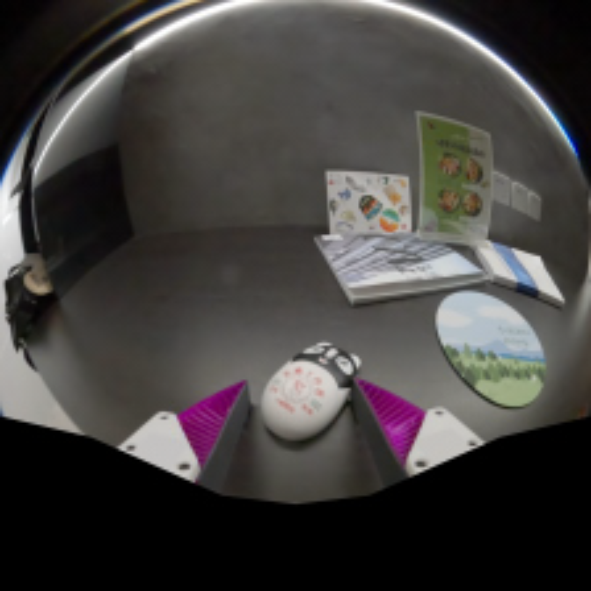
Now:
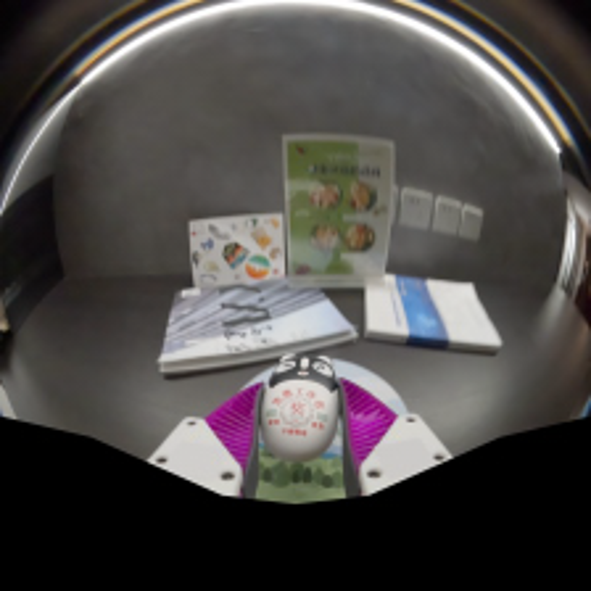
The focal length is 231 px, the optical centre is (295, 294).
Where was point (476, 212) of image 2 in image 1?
[537, 197]
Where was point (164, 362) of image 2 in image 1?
[355, 289]
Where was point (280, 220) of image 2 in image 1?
[407, 181]
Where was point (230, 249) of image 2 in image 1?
[366, 201]
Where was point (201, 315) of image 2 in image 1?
[360, 254]
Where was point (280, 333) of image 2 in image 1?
[441, 271]
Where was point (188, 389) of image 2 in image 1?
[385, 314]
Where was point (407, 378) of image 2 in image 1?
[525, 310]
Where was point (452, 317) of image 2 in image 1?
[535, 275]
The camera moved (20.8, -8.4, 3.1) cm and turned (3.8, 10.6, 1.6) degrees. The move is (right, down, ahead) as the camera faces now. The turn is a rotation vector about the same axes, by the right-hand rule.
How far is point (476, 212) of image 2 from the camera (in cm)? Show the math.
Same point in image 1: (537, 197)
Lens distortion: too large to triangulate
Estimated depth ≈ 46.5 cm
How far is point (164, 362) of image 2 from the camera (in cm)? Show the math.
Same point in image 1: (355, 289)
Lens distortion: too large to triangulate
Estimated depth ≈ 27.9 cm
